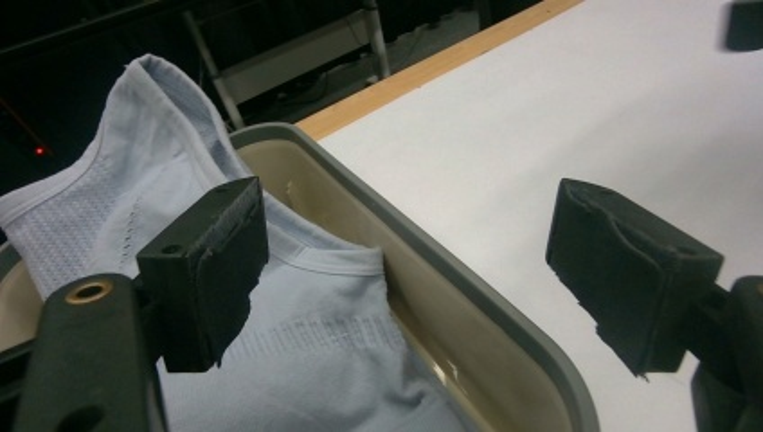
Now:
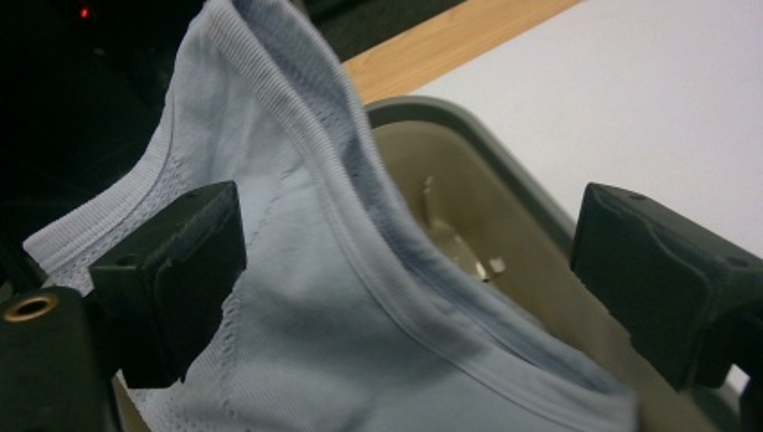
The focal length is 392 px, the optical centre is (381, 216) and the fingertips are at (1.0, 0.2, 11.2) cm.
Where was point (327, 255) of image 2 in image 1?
[194, 193]
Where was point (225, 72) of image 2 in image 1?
[138, 105]
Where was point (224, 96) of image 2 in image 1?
[136, 119]
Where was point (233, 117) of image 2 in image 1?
[142, 132]
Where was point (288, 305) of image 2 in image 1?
[166, 218]
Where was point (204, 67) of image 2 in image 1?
[124, 102]
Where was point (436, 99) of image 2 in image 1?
[281, 123]
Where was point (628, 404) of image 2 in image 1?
[374, 252]
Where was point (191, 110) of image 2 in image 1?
[115, 127]
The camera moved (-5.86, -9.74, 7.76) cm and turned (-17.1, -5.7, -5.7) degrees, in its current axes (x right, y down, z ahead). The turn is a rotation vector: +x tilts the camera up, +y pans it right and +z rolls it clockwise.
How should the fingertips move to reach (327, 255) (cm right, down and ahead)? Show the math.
Same point in image 1: (194, 193)
Lens distortion: small
Without the rotation = (194, 193) rotated by (17.1, 5.7, 5.7) degrees = (238, 56)
Parallax in y = 56 - 255 = -199 px
Pixels from centre = 56 - 216 = -160 px
Depth = (focal length * move down - pixels from centre * move ahead) / parallax = (392 * (-9.74) - (-160) * 7.76) / (-199) = (-3818.08 - (-1241.6)) / (-199) = -2576.48 / (-199) = 12.9 cm
Right of the camera = (x - centre x) * depth / focal length = (327 - 381) * 12.9 / 392 = -1.8 cm
Down from the camera = (y - centre y) * depth / focal length = (255 - 216) * 12.9 / 392 = 1.3 cm
Offset = (right, down, depth) - fingertips = (-1.8, 1.3, 12.9) - (1.0, 0.2, 11.2) = (-2.8, 1.1, 1.7) cm
Is that point where the fingertips would close? maybe
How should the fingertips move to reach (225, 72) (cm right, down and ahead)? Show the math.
Same point in image 1: (138, 105)
Lens distortion: small
Without the rotation = (138, 105) rotated by (17.1, 5.7, 5.7) degrees = (177, -52)
Parallax in y = -52 - 72 = -124 px
Pixels from centre = -52 - 216 = -268 px
Depth = (focal length * move down - pixels from centre * move ahead) / parallax = (392 * (-9.74) - (-268) * 7.76) / (-124) = (-3818.08 - (-2079.68)) / (-124) = -1738.4 / (-124) = 14.0 cm
Right of the camera = (x - centre x) * depth / focal length = (225 - 381) * 14.0 / 392 = -5.6 cm
Down from the camera = (y - centre y) * depth / focal length = (72 - 216) * 14.0 / 392 = -5.1 cm
Offset = (right, down, depth) - fingertips = (-5.6, -5.1, 14.0) - (1.0, 0.2, 11.2) = (-6.6, -5.3, 2.8) cm
Is that point where the fingertips would close? no
